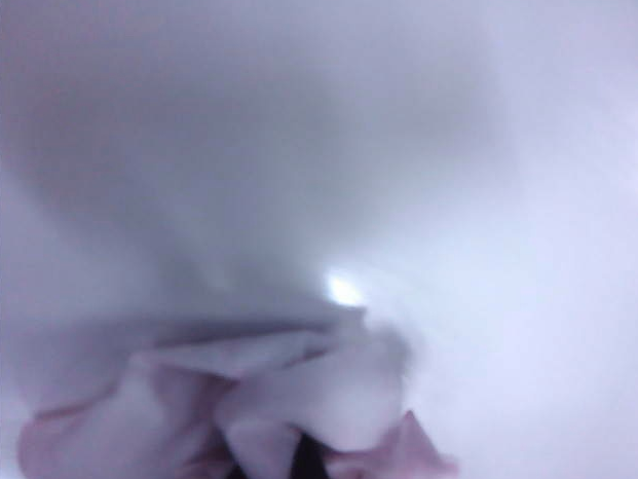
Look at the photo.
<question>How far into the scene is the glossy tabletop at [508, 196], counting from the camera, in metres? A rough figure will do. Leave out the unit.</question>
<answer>0.08</answer>
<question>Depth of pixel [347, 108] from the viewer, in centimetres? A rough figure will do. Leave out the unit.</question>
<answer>7</answer>
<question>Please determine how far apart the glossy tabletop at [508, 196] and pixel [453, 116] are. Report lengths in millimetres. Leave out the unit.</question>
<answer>20</answer>
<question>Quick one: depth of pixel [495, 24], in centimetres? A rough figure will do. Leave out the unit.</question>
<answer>7</answer>
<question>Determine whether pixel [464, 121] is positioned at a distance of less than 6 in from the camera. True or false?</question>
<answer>True.</answer>
